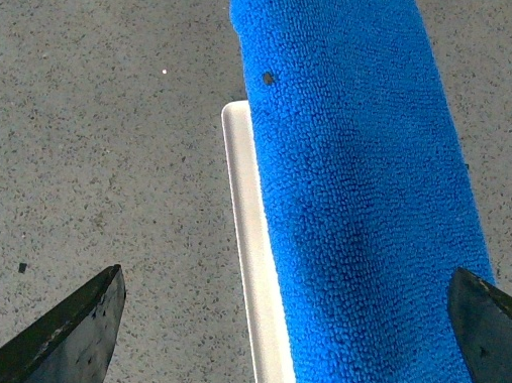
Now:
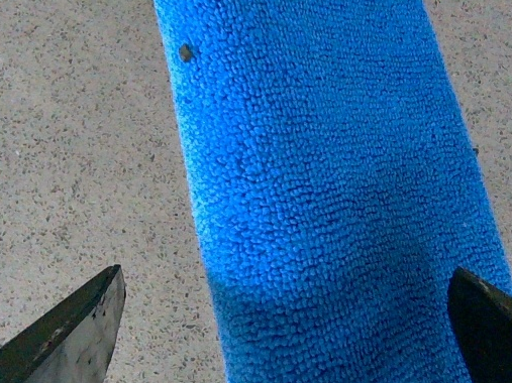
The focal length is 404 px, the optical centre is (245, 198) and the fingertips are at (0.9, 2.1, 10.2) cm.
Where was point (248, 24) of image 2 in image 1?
[314, 62]
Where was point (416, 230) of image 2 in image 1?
[424, 218]
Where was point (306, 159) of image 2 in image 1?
[352, 160]
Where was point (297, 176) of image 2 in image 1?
[346, 172]
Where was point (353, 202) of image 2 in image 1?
[382, 194]
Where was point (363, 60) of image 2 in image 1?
[388, 92]
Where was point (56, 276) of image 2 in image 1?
[90, 258]
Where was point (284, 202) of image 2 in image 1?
[337, 189]
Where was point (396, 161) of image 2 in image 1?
[410, 168]
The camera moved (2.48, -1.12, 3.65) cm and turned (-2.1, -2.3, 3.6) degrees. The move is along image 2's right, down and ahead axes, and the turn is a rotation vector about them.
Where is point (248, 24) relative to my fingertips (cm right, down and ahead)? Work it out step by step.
Same point in image 1: (314, 62)
Lens distortion: small
Corrected for the turn = (314, 62) rotated by (2.1, 2.3, -3.6) degrees = (322, 40)
Shift in x = 322 - 248 = 74 px
Pixels from centre = 322 - 245 = 77 px
Depth = (focal length * move right - pixels from centre * move ahead) / shift = (404 * 2.48 - 77 * 3.65) / 74 = (1001.92 - 281.05) / 74 = 720.87 / 74 = 9.7 cm
Right of the camera = (x - centre x) * depth / focal length = (248 - 245) * 9.7 / 404 = 0.1 cm
Down from the camera = (y - centre y) * depth / focal length = (24 - 198) * 9.7 / 404 = -4.2 cm
Offset = (right, down, depth) - fingertips = (0.1, -4.2, 9.7) - (0.9, 2.1, 10.2) = (-0.8, -6.3, -0.5) cm
Between the fingers? no
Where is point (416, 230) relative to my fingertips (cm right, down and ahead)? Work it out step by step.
Same point in image 1: (424, 218)
Lens distortion: small
Corrected for the turn = (424, 218) rotated by (2.1, 2.3, -3.6) degrees = (444, 191)
Shift in y = 191 - 230 = -39 px
Pixels from centre = 191 - 198 = -7 px
Depth = (focal length * move down - pixels from centre * move ahead) / shift = (404 * (-1.12) - (-7) * 3.65) / (-39) = (-452.48 - (-25.55)) / (-39) = -426.93 / (-39) = 10.9 cm
Right of the camera = (x - centre x) * depth / focal length = (416 - 245) * 10.9 / 404 = 4.6 cm
Down from the camera = (y - centre y) * depth / focal length = (230 - 198) * 10.9 / 404 = 0.9 cm
Offset = (right, down, depth) - fingertips = (4.6, 0.9, 10.9) - (0.9, 2.1, 10.2) = (3.7, -1.2, 0.7) cm
Between the fingers? maybe
